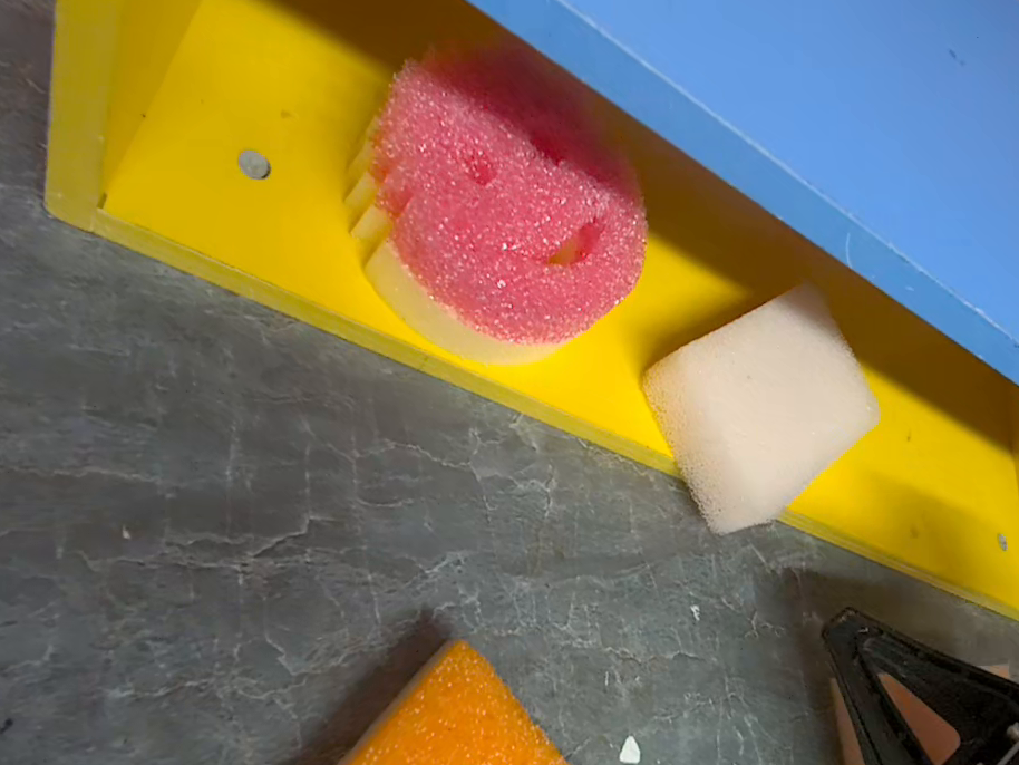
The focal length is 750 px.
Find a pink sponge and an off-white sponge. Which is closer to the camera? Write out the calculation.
Pink sponge: pixel (493, 200), depth ~ 24.3 cm
Off-white sponge: pixel (760, 399), depth ~ 30.4 cm
Depths: 24.3 < 30.4
Closer to the camera: pink sponge
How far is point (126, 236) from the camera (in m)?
0.22
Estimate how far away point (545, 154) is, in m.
0.26
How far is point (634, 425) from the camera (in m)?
0.30
